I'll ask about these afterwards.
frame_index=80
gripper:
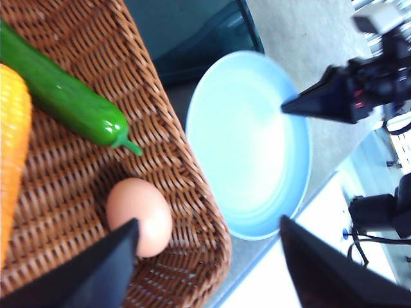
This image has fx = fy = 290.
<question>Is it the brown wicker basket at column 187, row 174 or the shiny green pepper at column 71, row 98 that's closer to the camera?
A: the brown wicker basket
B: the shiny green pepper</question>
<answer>B</answer>
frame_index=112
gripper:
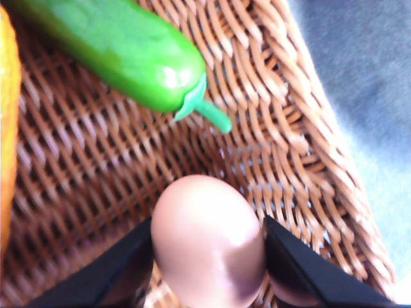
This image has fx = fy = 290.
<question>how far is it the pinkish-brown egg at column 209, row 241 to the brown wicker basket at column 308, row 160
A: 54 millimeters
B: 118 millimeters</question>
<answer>A</answer>
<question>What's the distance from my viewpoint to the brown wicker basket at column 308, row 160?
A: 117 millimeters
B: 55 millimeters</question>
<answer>A</answer>
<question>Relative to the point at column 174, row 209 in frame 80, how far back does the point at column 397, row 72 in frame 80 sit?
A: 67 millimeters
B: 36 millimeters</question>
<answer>A</answer>
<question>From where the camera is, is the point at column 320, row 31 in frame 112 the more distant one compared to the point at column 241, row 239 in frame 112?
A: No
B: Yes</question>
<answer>B</answer>
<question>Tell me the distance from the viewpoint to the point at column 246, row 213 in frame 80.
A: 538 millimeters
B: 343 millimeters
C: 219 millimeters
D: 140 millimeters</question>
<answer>B</answer>
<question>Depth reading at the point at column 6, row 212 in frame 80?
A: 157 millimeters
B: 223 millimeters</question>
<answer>A</answer>
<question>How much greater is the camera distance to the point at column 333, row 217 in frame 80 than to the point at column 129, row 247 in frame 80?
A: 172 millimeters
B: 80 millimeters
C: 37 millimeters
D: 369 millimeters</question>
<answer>D</answer>
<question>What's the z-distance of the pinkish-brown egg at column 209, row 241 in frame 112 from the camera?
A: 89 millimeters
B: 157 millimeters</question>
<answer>A</answer>
